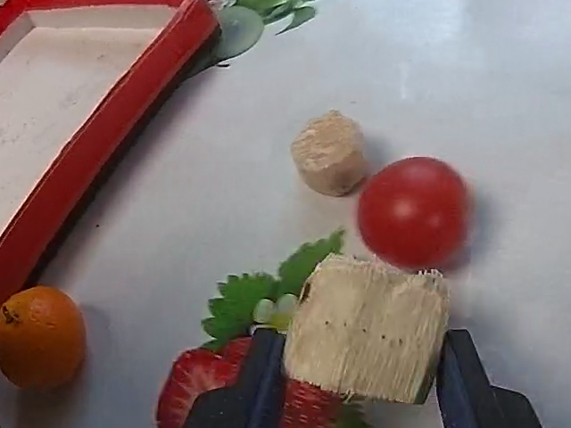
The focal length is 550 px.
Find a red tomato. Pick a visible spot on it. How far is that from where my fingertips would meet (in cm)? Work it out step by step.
Where the fingertips would meet: pixel (362, 355), depth ≈ 12.9 cm
Red tomato: pixel (413, 212), depth ≈ 14.5 cm
Ahead = object depth − fingertip depth = 14.5 − 12.9 = 1.6 cm
Right of the fingertips ≈ 1.4 cm
Down from the fingertips ≈ -3.4 cm
Total distance = √(ahead² + right² + down²) = √(1.6² + 1.4² + (-3.4)²) = 4.0 cm
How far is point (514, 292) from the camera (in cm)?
15.1
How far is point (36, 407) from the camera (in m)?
0.16
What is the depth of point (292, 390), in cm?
14.8
